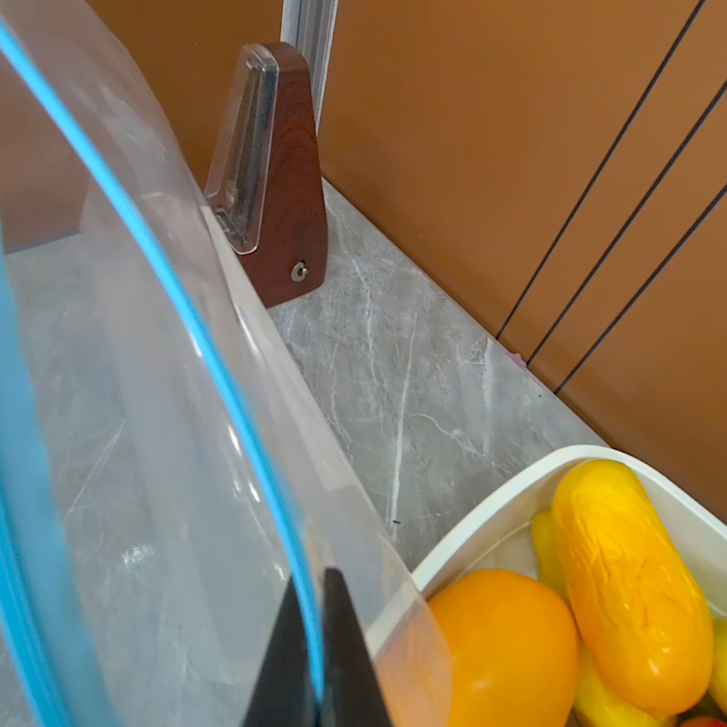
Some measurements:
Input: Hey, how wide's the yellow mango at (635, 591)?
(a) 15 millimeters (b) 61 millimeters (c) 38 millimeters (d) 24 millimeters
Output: b
